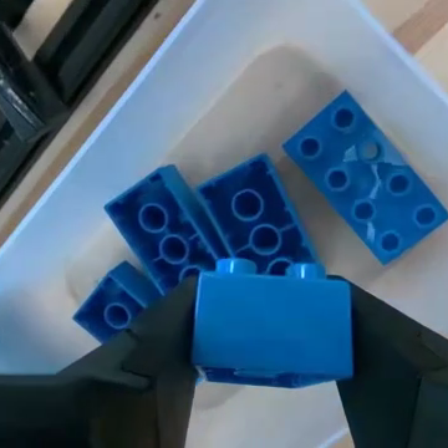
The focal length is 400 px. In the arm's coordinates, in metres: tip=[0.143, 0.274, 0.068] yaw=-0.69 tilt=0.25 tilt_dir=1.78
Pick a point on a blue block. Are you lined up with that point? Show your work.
Blue block: pixel (271, 317)
Going straight down, the gripper lands at: (265, 297)
Gap right in the image ≈ 0.005 m
Gap up in the image ≈ 0.005 m (as if seen from straight overhead; perspective puts the point's pixel below the landing spot)
Image right, in the arm's axes = (cos(yaw), sin(yaw)) = (cos(-0.69), sin(-0.69)) = (0.771, -0.637)
Image up, in the arm's axes = (-sin(yaw), cos(yaw)) = (0.637, 0.771)
Move = gap right × image right + gap up × image up = 0.005 × (0.771, -0.637) + 0.005 × (0.637, 0.771) = (0.007, 0.001) m
Goal = tip + move = (0.143, 0.274) + (0.007, 0.001) = (0.150, 0.275) m
Length of the move = √(0.007² + 0.001²) = 0.007 m
Lined up (within 0.02 m)? 0.007 < 0.02, so yes
